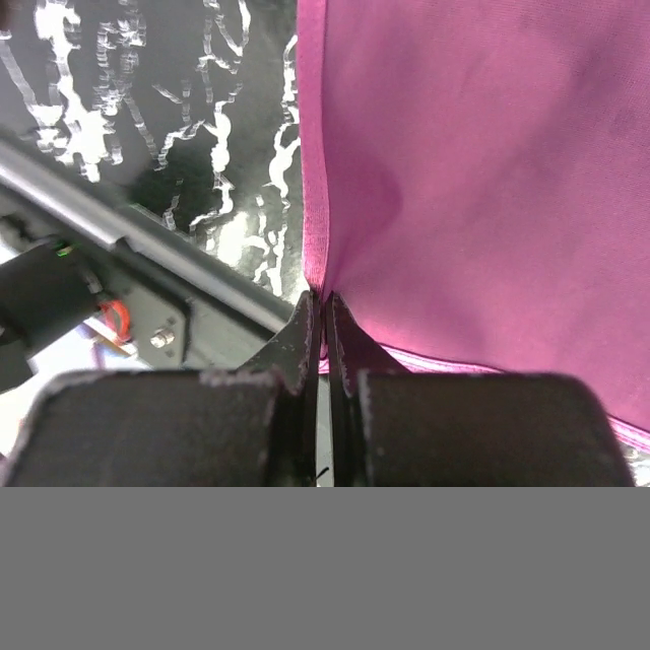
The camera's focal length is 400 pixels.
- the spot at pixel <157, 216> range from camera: 9.4 inches
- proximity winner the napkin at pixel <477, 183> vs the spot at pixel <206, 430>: the spot at pixel <206, 430>
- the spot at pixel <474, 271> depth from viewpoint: 6.2 inches
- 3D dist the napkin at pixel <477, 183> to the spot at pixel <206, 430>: 5.2 inches
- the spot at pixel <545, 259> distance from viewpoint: 5.7 inches
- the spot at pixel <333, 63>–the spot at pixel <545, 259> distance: 4.1 inches
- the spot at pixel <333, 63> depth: 5.5 inches
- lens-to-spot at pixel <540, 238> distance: 5.6 inches
